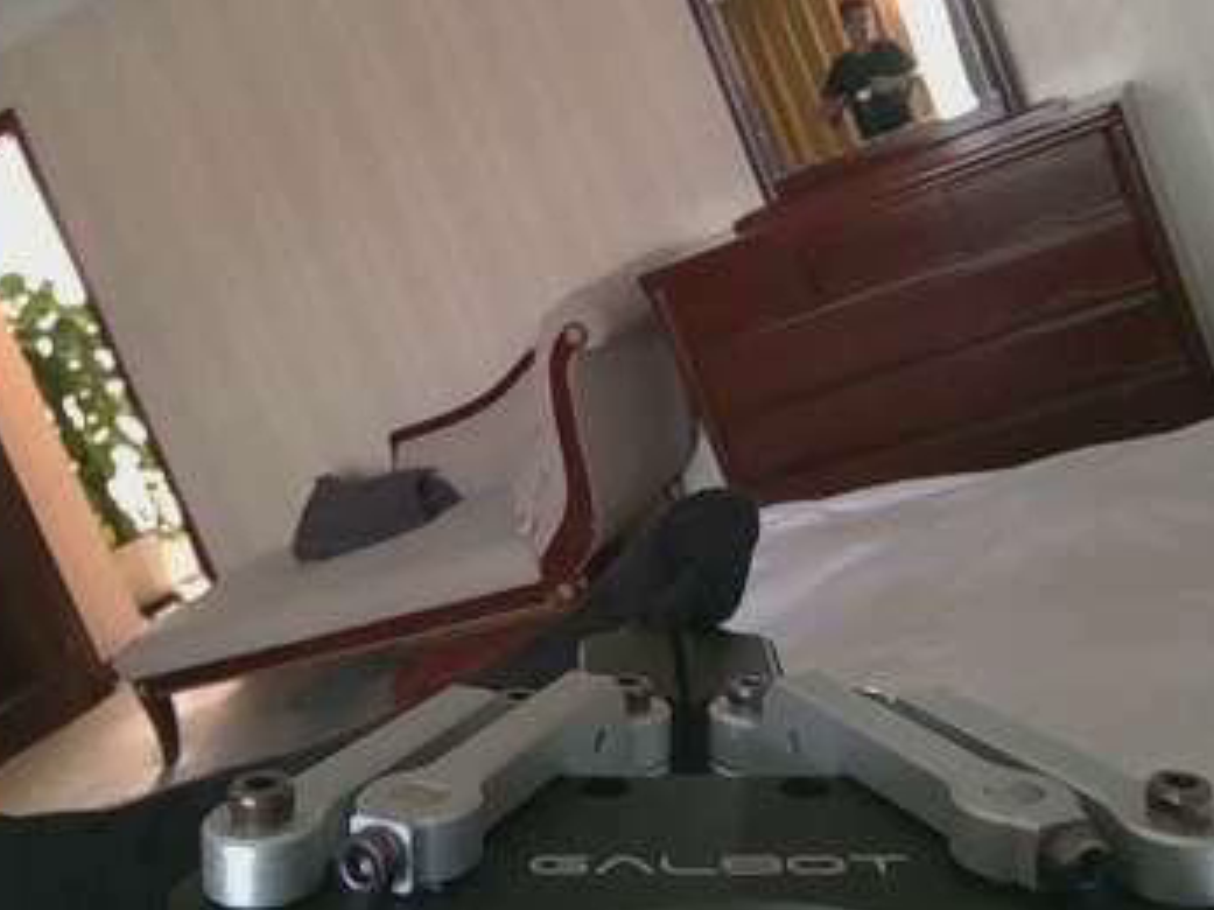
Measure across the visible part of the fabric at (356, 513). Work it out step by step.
True size ≈ 47.2 cm
Edge pixels: (298, 522), (461, 498)
Apparent size = √((461 − 298)² + (522 − 498)²) = 165 px
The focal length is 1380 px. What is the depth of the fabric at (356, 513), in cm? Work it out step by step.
Distance = focal length × true size / apparent size = 1380 × 47.2 / 165 = 394.8 cm
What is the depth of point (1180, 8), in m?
3.135
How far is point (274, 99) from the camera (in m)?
4.104
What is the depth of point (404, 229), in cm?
404.6
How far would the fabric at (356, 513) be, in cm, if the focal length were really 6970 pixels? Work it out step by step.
Distance = focal length × true size / apparent size = 6970 × 47.2 / 165 = 1993.8 cm
